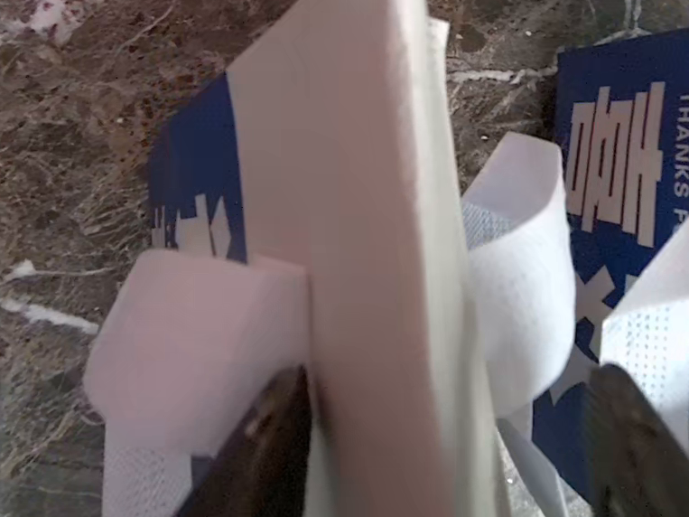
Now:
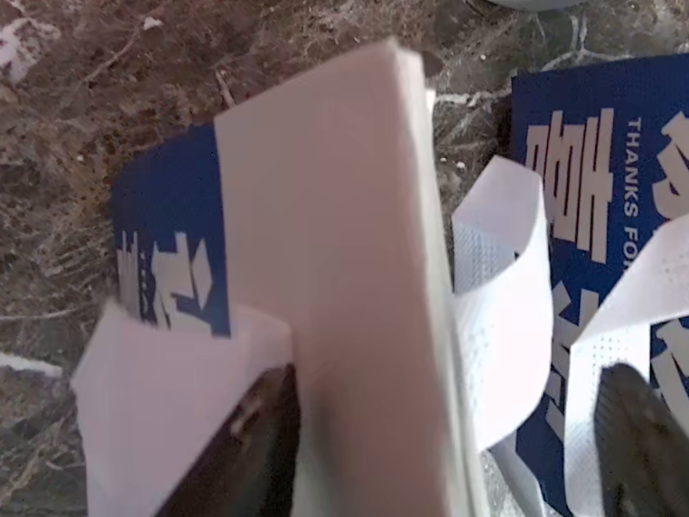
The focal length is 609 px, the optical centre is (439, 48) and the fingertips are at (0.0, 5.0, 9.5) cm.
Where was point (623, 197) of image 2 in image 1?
[673, 176]
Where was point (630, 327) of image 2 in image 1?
[670, 304]
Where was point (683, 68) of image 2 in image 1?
out of view
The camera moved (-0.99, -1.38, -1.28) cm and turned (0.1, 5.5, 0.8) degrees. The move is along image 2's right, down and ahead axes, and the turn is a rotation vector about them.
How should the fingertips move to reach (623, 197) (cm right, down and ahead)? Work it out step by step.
In image 1: (673, 176)
Lens distortion: small, but non-square pixels can throw off triangulation
Depth by eye ≈ 28.1 cm
Right of the camera ≈ 8.5 cm
Down from the camera ≈ 6.4 cm
Offset = (right, down, depth) - fingertips = (8.5, 6.4, 28.1) - (0.0, 5.0, 9.5) = (8.5, 1.4, 18.6) cm
Between the fingers? no
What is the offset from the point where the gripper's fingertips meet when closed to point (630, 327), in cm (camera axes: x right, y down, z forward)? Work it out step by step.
In image 1: (670, 304)
Lens distortion: small, but non-square pixels can throw off triangulation
Depth by eye ≈ 17.5 cm
Right of the camera ≈ 5.5 cm
Down from the camera ≈ 7.5 cm
Offset = (right, down, depth) - fingertips = (5.5, 7.5, 17.5) - (0.0, 5.0, 9.5) = (5.5, 2.5, 8.0) cm
Between the fingers? no
